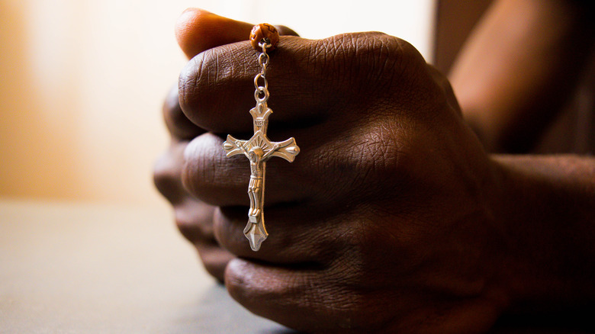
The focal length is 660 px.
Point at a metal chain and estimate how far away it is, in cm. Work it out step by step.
Location: (262, 75)
Opposite edges: (260, 103), (265, 39)
Span in the image = √((265 − 260)² + (103 − 39)²) = 64 px
Real span ≈ 1.5 cm
Depth = focal length × real span ÷ span in the image = 660 × 1.5 ÷ 64 = 15.5 cm
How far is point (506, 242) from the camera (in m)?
0.180
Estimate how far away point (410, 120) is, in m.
0.156
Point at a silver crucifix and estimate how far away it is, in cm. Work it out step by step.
Location: (259, 155)
Opposite edges: (255, 251), (264, 42)
Span in the image = √((264 − 255)² + (251 − 42)²) = 209 px
Real span ≈ 4.9 cm
Depth = focal length × real span ÷ span in the image = 660 × 4.9 ÷ 209 = 15.5 cm
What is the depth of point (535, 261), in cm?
18.3
